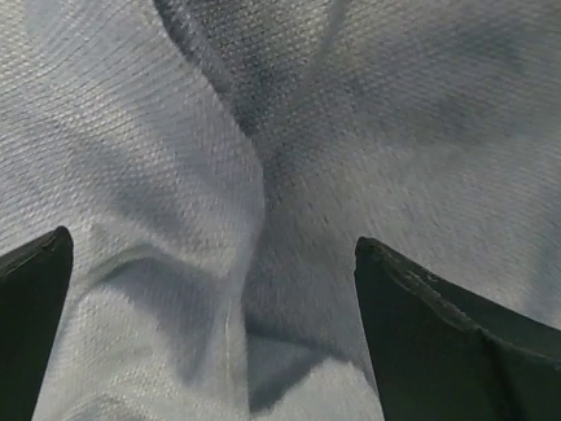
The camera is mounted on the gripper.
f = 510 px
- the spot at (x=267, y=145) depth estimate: 0.21 meters
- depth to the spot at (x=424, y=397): 0.10 meters
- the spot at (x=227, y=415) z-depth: 0.28 meters
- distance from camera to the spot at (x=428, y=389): 0.10 meters
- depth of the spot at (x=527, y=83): 0.19 meters
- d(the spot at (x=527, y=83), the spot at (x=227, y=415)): 0.22 meters
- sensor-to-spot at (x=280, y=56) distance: 0.19 meters
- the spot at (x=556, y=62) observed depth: 0.18 meters
